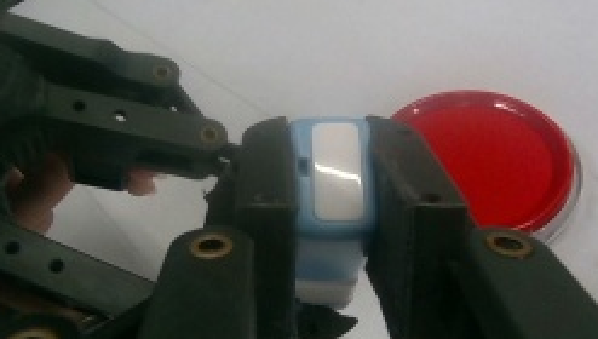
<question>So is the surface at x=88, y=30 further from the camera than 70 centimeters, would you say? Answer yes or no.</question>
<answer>No.</answer>
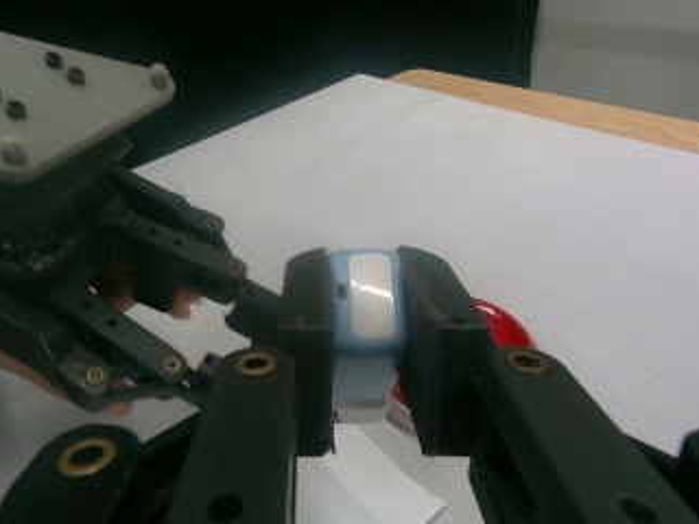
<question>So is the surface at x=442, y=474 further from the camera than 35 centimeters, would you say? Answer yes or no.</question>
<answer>No.</answer>
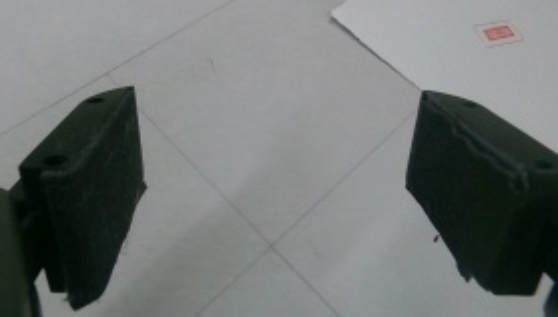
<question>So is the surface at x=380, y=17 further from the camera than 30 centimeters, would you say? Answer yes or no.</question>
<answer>No.</answer>
